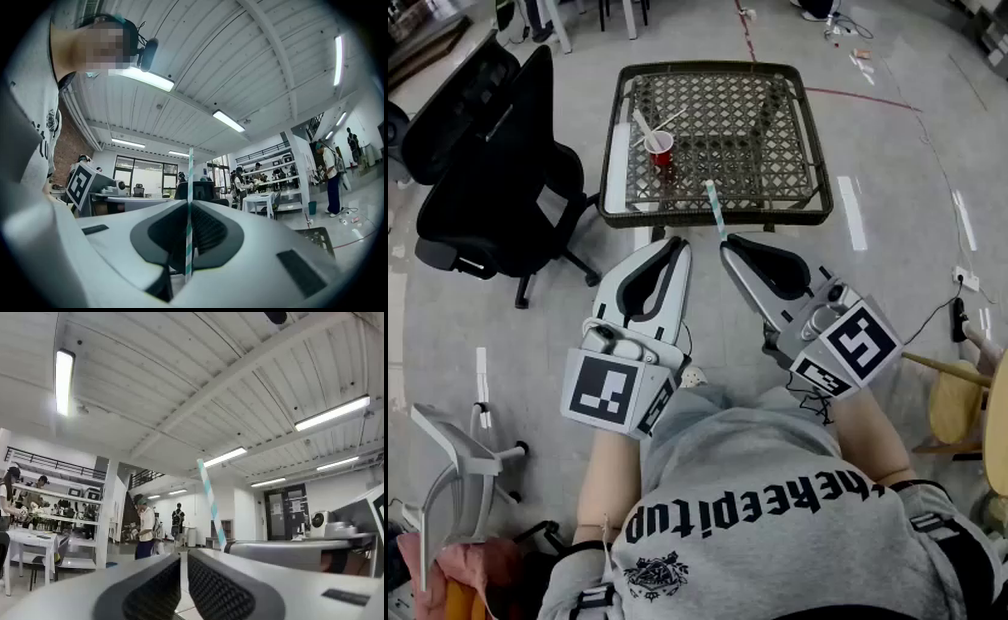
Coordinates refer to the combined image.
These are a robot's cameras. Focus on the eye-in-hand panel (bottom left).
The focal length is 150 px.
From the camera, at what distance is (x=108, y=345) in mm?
1256

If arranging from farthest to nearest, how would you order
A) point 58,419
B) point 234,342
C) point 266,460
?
1. point 266,460
2. point 58,419
3. point 234,342

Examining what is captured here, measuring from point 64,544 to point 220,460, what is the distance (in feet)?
9.371

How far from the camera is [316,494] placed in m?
4.700

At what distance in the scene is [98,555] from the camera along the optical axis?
2.231 meters

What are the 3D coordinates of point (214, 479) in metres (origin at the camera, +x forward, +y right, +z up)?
(5.159, 0.761, -0.459)

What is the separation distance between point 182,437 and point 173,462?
1.284m

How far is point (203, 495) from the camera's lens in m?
5.159

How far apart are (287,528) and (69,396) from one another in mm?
6918

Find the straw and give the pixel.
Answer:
[214,514]

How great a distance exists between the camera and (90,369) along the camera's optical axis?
148.7cm

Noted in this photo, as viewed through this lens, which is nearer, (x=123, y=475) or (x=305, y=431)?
(x=305, y=431)

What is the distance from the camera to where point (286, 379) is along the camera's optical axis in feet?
5.493

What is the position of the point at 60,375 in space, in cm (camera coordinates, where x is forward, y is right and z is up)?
(112.4, -129.2, 95.3)

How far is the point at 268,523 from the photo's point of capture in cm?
544.9

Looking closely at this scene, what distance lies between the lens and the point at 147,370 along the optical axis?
162.9 cm

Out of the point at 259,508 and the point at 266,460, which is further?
the point at 259,508

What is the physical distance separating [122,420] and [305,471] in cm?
523.9
